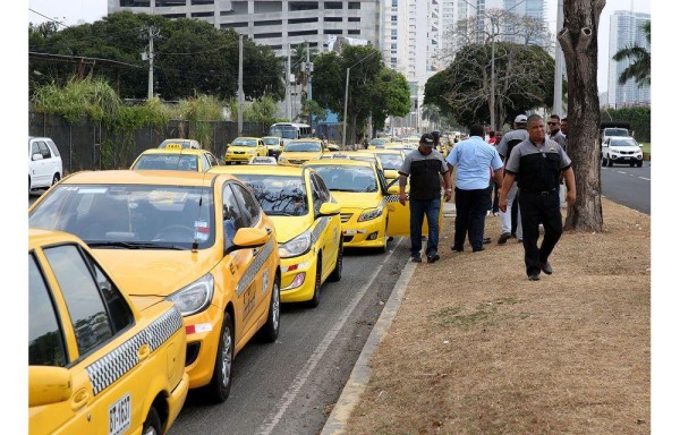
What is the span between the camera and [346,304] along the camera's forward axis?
482 inches

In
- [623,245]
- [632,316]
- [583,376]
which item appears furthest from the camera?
[623,245]

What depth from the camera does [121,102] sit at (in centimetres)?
4294

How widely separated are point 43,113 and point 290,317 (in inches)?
1072

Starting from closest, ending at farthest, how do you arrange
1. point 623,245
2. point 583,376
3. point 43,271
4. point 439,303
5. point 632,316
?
point 43,271, point 583,376, point 632,316, point 439,303, point 623,245

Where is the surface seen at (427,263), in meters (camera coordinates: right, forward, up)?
(1.26, 15.12, -0.66)

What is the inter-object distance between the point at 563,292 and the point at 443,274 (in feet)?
10.4

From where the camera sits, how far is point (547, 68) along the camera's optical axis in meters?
62.7

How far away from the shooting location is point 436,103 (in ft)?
258

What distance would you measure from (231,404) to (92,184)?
216cm

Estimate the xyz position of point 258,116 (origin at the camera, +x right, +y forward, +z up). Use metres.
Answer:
(-6.07, 79.25, 7.60)

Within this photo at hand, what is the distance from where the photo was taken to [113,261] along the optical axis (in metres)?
7.37

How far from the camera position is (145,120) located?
144ft

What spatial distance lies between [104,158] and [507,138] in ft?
88.1

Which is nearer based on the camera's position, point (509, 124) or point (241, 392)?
point (241, 392)

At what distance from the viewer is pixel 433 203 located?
14.8 metres

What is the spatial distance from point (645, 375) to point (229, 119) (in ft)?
210

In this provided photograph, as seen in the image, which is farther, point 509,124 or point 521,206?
point 509,124

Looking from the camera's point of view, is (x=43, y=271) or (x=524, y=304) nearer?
(x=43, y=271)

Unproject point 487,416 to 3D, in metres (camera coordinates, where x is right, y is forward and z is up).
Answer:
(0.91, 6.52, -1.22)

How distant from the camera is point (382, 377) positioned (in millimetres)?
8109

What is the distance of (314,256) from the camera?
11555mm

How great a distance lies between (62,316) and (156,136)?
42640 mm
